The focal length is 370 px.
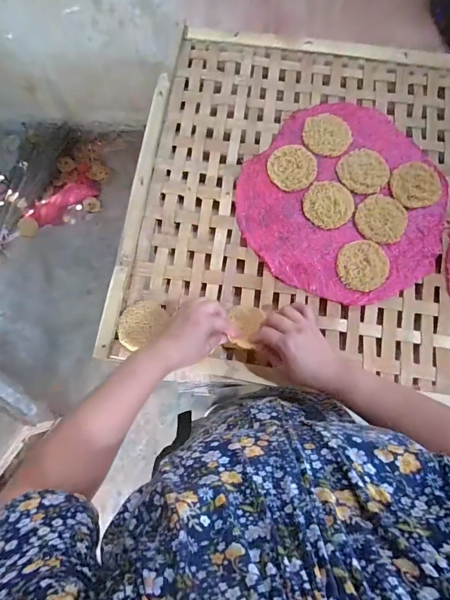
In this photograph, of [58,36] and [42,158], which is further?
[42,158]

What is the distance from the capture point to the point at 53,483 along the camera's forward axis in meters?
0.340

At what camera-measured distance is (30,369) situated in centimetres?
128.7

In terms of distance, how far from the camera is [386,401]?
431 millimetres

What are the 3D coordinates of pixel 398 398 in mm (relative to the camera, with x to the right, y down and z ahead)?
(198, 112, 428)

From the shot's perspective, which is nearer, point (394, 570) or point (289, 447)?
point (394, 570)

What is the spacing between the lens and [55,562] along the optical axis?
0.239 meters

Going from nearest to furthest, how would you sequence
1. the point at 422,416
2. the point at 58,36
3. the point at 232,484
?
the point at 232,484, the point at 422,416, the point at 58,36

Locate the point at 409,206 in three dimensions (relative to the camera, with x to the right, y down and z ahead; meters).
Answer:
(0.296, -0.150, 0.601)

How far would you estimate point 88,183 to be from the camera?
4.666 feet

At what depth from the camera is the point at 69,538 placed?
0.873 ft

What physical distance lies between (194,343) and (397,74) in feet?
1.994

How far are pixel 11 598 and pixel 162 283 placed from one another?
42.4cm

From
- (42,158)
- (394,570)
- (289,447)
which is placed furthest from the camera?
(42,158)

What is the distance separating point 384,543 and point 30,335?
132.0 centimetres

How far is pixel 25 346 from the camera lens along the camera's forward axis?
50.65 inches

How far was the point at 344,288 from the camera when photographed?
1.897 ft

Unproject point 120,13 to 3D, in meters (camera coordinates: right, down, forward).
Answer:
(-0.290, -0.794, 1.041)

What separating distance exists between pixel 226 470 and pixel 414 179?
0.545 meters

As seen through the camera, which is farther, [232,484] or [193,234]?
[193,234]

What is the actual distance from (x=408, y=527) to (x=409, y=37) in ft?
2.724

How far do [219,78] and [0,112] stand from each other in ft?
3.889

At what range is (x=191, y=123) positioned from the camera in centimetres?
64.7
